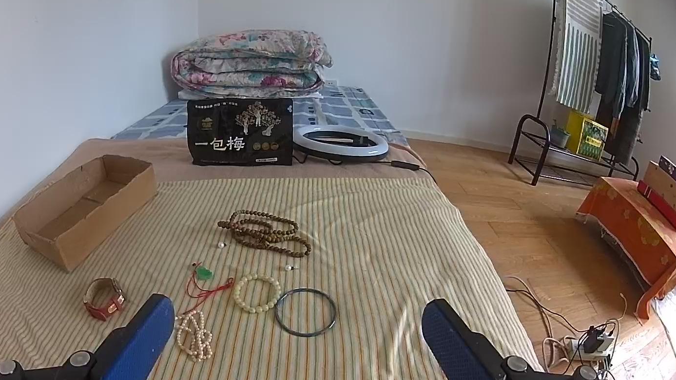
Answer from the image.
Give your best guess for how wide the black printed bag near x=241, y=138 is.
approximately 5.8 inches
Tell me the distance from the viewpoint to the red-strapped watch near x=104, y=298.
approximately 12.6 inches
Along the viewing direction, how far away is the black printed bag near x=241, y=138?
approximately 24.9 inches
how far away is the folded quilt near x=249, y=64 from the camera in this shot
approximately 49.0 inches
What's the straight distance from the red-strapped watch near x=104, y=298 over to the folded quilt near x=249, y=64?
approximately 47.5 inches
